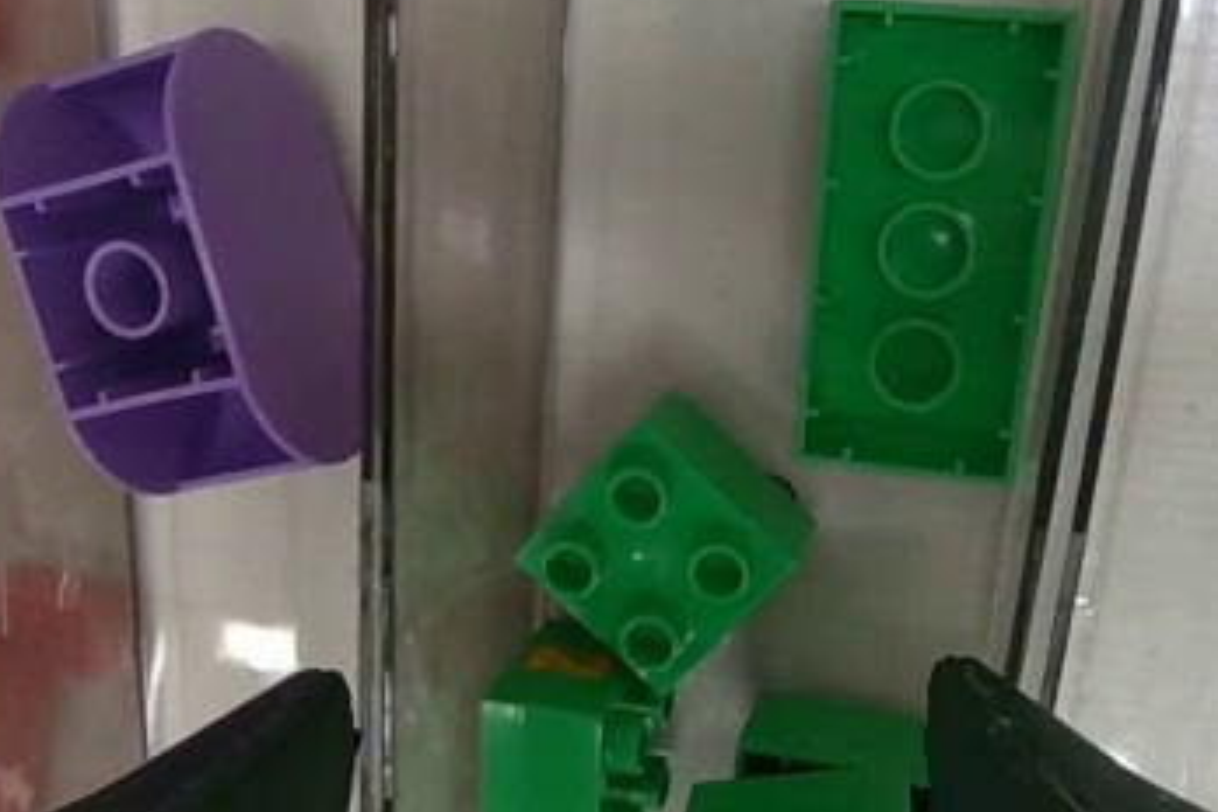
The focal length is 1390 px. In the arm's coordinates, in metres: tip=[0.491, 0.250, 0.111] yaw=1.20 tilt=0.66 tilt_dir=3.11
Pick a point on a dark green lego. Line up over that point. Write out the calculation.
Dark green lego: at (946, 99)
Going straight down, the gripper lands at: (742, 557)
Gap right in the image ≈ 0.026 m
Gap up in the image ≈ 0.063 m
Image right, in the arm's axes = (cos(yaw), sin(yaw)) = (cos(1.20), sin(1.20)) = (0.362, 0.932)
Image up, in the arm's axes = (-sin(yaw), cos(yaw)) = (-0.932, 0.362)
Move = gap right × image right + gap up × image up = 0.026 × (0.362, 0.932) + 0.063 × (-0.932, 0.362) = (-0.049, 0.047) m
New position = tip + move = (0.491, 0.250) + (-0.049, 0.047) = (0.442, 0.297) m
Distance to move = √((-0.049)² + 0.047²) = 0.068 m
Lined up before moving (within 0.02 m)? 0.068 ≥ 0.02, so no
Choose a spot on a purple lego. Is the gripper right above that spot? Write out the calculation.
Purple lego: at (169, 190)
Going straight down, the gripper lands at: (742, 557)
Gap right in the image ≈ -0.074 m
Gap up in the image ≈ 0.052 m
Image right, in the arm's axes = (cos(yaw), sin(yaw)) = (cos(1.20), sin(1.20)) = (0.362, 0.932)
Image up, in the arm's axes = (-sin(yaw), cos(yaw)) = (-0.932, 0.362)
Move = gap right × image right + gap up × image up = -0.074 × (0.362, 0.932) + 0.052 × (-0.932, 0.362) = (-0.075, -0.050) m
New position = tip + move = (0.491, 0.250) + (-0.075, -0.050) = (0.416, 0.200) m
Distance to move = √((-0.075)² + (-0.050)²) = 0.090 m
Lined up (within 0.02 m)? 0.090 ≥ 0.02, so no
